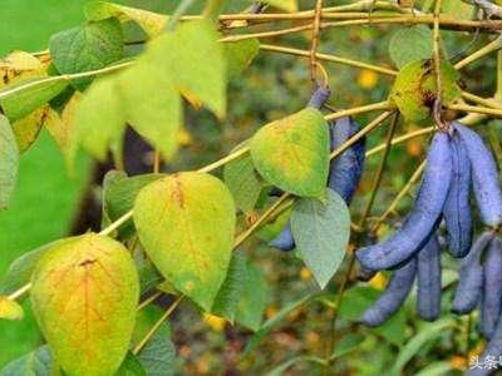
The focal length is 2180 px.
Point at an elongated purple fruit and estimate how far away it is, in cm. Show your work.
Position in the image: (418, 212)
Edges: (383, 268), (448, 135)
Span in pixels = √((448 − 383)² + (268 − 135)²) = 148 px
True span ≈ 9.5 cm
Distance from the camera = focal length × true span ÷ span in pixels = 2180 × 9.5 ÷ 148 = 139.9 cm
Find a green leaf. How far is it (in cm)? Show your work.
Position in the image: (188, 232)
Edges: (173, 174), (208, 310)
Span in pixels = √((208 − 173)² + (310 − 174)²) = 140 px
True span ≈ 8.5 cm
Distance from the camera = focal length × true span ÷ span in pixels = 2180 × 8.5 ÷ 140 = 132.4 cm
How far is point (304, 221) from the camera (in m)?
1.414
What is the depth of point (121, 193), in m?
1.444
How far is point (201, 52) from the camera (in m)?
1.160
